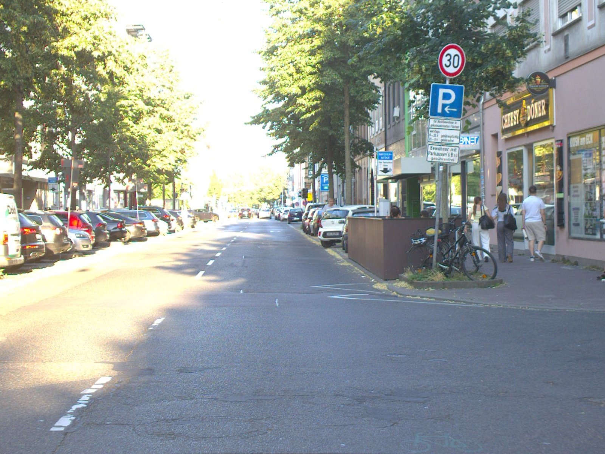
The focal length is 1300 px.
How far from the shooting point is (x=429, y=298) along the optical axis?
2178 cm

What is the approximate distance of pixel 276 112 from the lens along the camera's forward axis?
207 ft

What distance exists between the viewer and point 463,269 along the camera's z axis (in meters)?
23.5

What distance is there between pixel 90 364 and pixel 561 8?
20.7 meters

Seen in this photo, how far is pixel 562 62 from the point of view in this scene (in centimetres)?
3044

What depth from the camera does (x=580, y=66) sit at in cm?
2847

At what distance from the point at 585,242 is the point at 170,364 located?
56.4ft

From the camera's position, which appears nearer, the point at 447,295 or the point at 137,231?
the point at 447,295

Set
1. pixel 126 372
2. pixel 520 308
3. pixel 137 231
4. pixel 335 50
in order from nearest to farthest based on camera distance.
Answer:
pixel 126 372
pixel 520 308
pixel 335 50
pixel 137 231

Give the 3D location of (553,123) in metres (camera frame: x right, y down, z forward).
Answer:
(6.05, -2.48, 31.44)

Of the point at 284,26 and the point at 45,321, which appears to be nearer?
the point at 45,321

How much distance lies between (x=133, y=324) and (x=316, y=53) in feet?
114

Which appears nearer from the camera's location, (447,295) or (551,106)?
(447,295)

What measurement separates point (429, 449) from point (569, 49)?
75.0 feet

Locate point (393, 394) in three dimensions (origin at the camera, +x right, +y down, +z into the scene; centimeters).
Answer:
(75, 137, 1071)

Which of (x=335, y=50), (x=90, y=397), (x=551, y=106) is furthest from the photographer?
(x=335, y=50)

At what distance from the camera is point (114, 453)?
8.06 m

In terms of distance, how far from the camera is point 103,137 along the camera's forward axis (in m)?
51.4

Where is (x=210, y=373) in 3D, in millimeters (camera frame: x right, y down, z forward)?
(-858, 1352, 12058)

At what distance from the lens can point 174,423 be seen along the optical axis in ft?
30.4

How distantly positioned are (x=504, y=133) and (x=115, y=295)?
17.9 metres

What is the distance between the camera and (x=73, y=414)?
31.0 ft

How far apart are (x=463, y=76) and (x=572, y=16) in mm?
7842
